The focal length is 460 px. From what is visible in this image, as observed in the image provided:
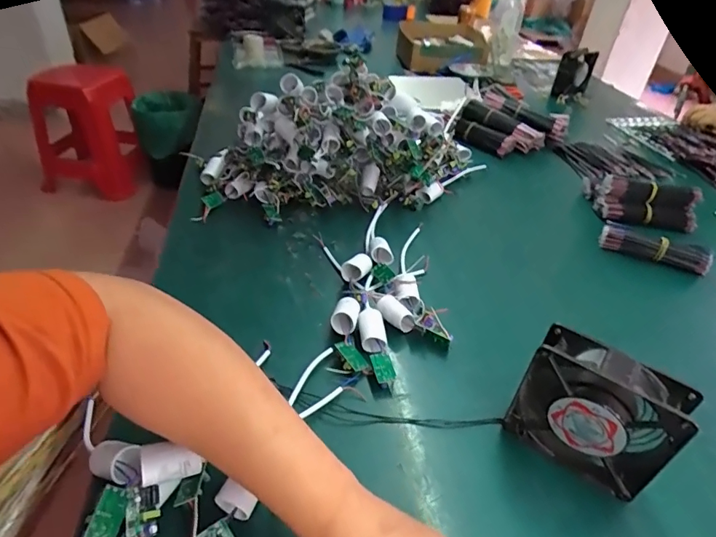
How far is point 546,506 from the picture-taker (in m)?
0.40

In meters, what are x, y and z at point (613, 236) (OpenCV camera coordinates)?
(0.408, -0.050, 0.731)

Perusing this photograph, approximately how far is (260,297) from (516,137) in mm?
724

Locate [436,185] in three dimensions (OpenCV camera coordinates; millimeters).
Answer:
(139, -148, 813)

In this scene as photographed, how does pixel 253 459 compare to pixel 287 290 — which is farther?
pixel 287 290

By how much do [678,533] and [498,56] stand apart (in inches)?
66.03

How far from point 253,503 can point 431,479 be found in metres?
0.15

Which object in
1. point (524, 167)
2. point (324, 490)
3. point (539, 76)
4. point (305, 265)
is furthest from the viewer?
point (539, 76)

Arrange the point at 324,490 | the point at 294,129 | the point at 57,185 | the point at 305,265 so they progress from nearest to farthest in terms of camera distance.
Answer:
the point at 324,490, the point at 305,265, the point at 294,129, the point at 57,185

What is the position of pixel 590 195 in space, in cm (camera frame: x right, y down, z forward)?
(45.2, -14.2, 89.2)

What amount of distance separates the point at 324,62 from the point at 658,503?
1949mm

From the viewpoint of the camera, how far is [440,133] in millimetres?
810

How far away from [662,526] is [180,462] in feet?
1.31

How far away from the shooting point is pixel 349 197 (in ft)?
2.58

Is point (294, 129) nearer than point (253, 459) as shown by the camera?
No

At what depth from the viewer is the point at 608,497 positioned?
1.330ft

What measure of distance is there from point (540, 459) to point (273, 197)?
0.53 metres

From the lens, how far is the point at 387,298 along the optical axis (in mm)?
551

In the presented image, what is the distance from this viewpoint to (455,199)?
2.740 ft

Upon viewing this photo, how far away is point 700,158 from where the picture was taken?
1.06 meters

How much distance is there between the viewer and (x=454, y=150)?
3.011 feet

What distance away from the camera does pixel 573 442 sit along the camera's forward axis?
0.41 metres

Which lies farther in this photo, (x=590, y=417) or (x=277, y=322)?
(x=277, y=322)
